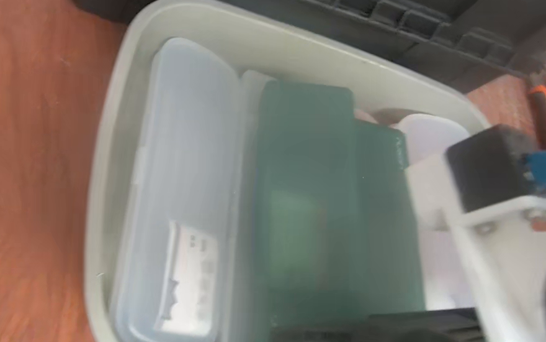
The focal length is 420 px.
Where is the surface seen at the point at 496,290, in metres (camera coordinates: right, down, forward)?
(0.091, 0.047, 0.193)

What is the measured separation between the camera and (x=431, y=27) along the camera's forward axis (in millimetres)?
351

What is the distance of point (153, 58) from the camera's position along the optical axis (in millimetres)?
299

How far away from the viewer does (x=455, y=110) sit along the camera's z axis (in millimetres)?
424

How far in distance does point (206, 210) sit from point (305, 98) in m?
0.115

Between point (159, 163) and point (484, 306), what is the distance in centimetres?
19.6

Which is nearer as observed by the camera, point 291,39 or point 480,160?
point 480,160

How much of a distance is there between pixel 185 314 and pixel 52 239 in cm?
10.1

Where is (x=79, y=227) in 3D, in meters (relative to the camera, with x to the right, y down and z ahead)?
(-0.134, 0.037, 0.269)

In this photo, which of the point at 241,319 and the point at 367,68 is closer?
the point at 241,319

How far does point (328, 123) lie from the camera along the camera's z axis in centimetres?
33.4

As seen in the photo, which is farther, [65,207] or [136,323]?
[65,207]

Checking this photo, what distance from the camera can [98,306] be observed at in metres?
0.204

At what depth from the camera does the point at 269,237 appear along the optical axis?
27.9cm

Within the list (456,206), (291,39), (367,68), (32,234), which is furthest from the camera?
(367,68)

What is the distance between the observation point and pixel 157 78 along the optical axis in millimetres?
295

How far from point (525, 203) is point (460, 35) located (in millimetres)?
195

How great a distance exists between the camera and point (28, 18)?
0.980 ft

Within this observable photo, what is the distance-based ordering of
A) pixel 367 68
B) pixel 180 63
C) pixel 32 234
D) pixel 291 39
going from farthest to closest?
pixel 367 68 > pixel 291 39 > pixel 180 63 > pixel 32 234

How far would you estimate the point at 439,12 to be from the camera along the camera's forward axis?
0.347 meters

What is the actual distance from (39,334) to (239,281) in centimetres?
13.2

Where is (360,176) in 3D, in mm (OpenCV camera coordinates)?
(63, 4, 334)

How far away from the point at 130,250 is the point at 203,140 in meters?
0.096
